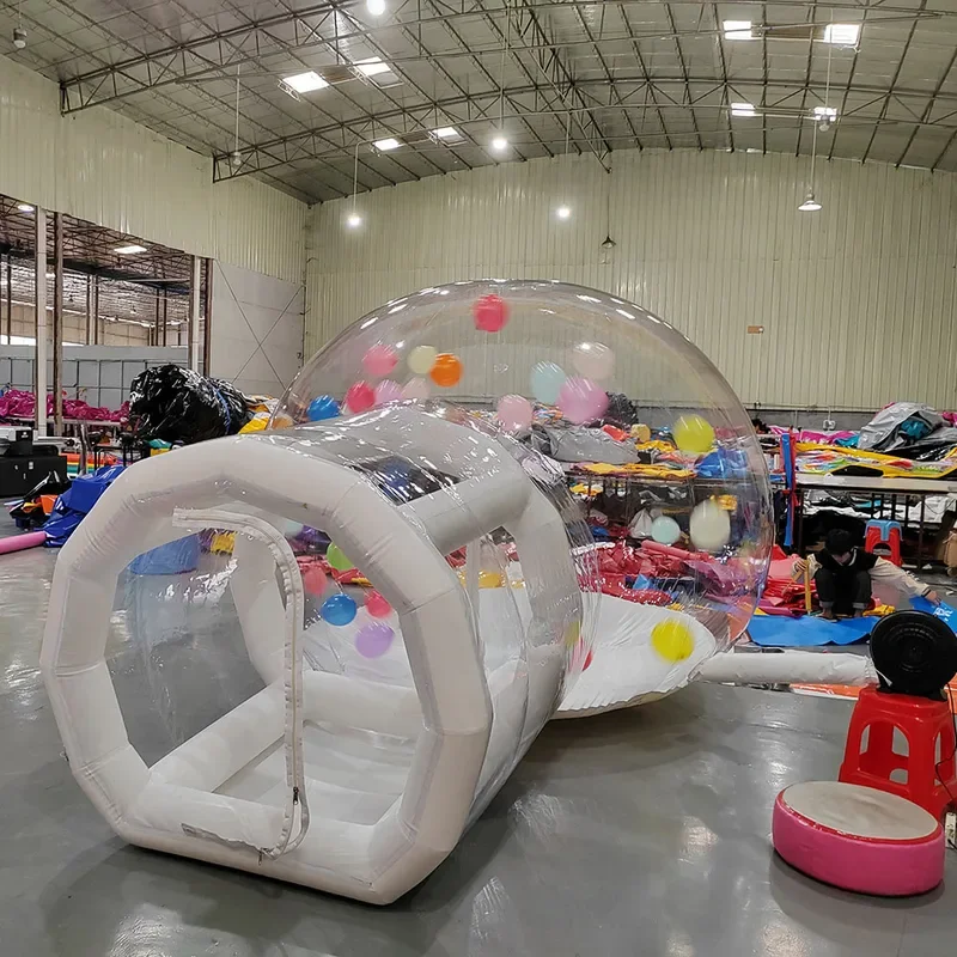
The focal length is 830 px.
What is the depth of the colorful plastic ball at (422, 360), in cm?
368.9
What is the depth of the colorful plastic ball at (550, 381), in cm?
355.3
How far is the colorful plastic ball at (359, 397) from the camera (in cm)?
366.8
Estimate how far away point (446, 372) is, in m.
3.668
